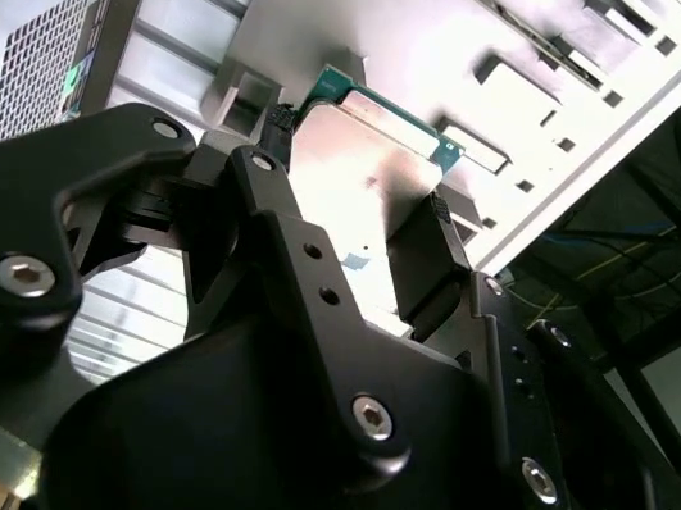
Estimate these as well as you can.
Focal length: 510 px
(1) Give the depth of the cpu @ (368, 182) relative to the camera. (in cm)
Solution: Approximately 14.9 centimeters.
(2) Of the two, the spot at (658, 139) and the spot at (41, 253), which one is farther back?
Solution: The spot at (658, 139).
(3) What's the straight distance from the cpu @ (368, 182) over to the spot at (638, 318), in cm?
Solution: Approximately 180.1 centimeters.
(4) Could you work out the distance between the spot at (658, 139) and the spot at (160, 260), in cm?
Solution: Approximately 128.0 centimeters.
(5) In this image, which is closer: the spot at (457, 205) or the spot at (638, 318)?
Solution: The spot at (457, 205).
(6) Depth of the spot at (160, 260) from the viewer, in cm?
Solution: Approximately 42.5 centimeters.
